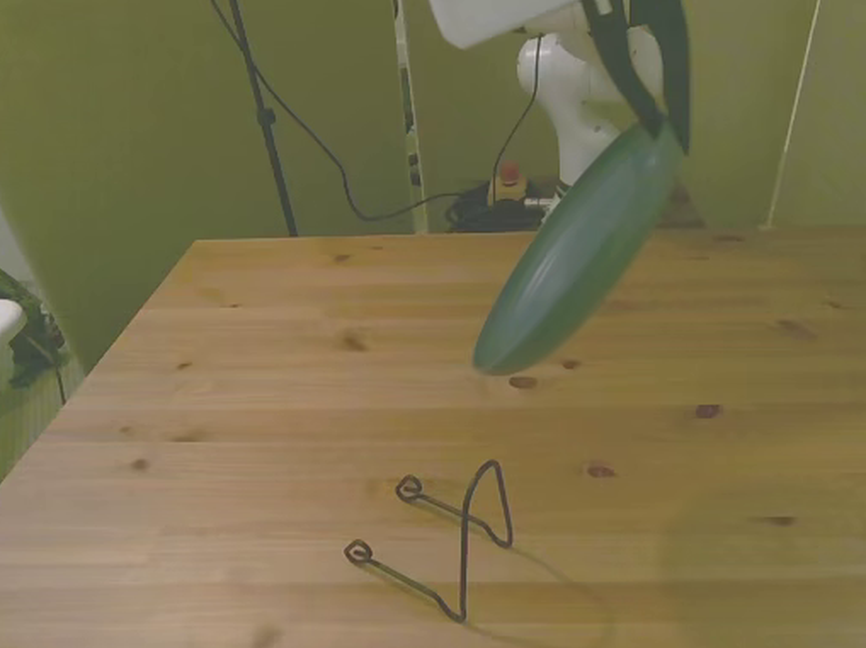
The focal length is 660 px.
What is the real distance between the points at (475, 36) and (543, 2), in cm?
4.0
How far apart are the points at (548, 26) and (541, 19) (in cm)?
1.7
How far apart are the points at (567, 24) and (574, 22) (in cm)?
0.8
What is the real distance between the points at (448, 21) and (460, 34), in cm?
0.9
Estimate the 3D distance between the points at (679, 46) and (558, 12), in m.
0.438
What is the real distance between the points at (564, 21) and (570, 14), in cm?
1.4
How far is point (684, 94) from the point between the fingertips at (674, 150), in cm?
3.4
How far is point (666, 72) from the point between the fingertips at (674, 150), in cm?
4.6
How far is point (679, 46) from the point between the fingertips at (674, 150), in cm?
5.8
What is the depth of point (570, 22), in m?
0.769
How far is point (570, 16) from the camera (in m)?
0.755
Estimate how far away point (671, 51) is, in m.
0.354
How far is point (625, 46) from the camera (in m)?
0.356
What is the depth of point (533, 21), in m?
0.767
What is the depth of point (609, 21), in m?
0.352
